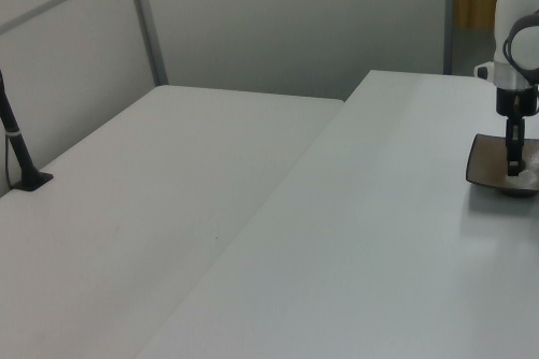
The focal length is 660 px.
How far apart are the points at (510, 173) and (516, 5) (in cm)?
32.4
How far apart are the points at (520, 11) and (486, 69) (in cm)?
13.7
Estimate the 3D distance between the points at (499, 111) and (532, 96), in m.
0.064
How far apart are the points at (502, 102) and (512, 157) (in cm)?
10.8
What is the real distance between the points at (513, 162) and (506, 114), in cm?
10.4
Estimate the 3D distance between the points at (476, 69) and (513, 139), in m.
0.161
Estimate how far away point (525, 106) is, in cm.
122.3
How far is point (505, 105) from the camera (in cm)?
123.3
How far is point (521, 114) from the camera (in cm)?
123.0
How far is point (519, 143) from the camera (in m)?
1.232
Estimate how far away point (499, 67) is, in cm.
119.9
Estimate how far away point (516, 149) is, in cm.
124.7
